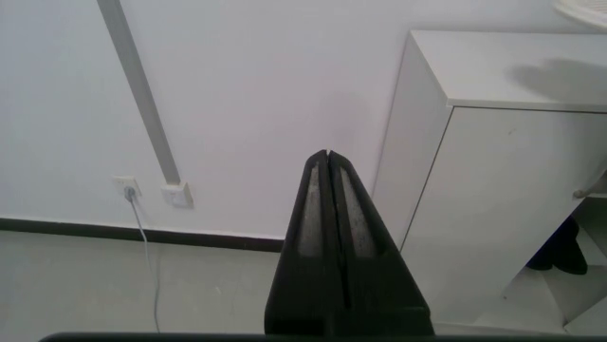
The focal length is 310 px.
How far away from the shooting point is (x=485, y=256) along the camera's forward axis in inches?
19.81

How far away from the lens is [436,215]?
43.4cm

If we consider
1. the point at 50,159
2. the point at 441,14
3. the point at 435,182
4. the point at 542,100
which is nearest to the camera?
the point at 542,100

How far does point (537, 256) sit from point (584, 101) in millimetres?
397

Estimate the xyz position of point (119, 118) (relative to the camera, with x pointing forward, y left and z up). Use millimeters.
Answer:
(668, 396, 121)

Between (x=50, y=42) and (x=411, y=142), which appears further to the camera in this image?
(x=50, y=42)

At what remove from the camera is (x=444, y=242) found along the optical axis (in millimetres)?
478

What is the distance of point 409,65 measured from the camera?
1.591ft

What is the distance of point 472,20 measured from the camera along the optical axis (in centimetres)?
50.0

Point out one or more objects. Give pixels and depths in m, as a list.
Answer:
- wall socket (124, 183): 0.808 m

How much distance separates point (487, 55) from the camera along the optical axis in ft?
1.281

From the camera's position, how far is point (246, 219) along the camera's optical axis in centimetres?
87.5

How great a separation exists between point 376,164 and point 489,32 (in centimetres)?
33.1

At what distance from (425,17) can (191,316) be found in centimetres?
87.1

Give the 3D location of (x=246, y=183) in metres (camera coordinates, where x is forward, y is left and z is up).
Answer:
(0.776, 0.140, -0.025)

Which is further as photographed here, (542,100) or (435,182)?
(435,182)

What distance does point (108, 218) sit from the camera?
919mm

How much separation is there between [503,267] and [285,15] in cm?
56.7
